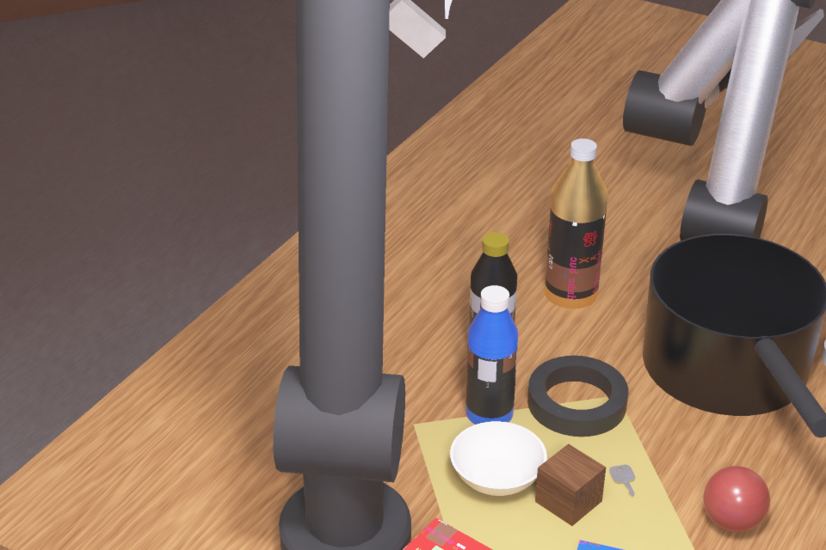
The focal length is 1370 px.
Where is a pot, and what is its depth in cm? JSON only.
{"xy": [738, 304], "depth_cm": 168.9}
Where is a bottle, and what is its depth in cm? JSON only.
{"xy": [491, 359], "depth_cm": 147.2}
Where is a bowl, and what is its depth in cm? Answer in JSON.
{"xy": [497, 457], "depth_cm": 148.8}
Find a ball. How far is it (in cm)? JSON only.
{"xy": [736, 498], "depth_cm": 136.6}
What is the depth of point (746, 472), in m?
1.384
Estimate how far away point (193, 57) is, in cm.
419.7
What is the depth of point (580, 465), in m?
1.413
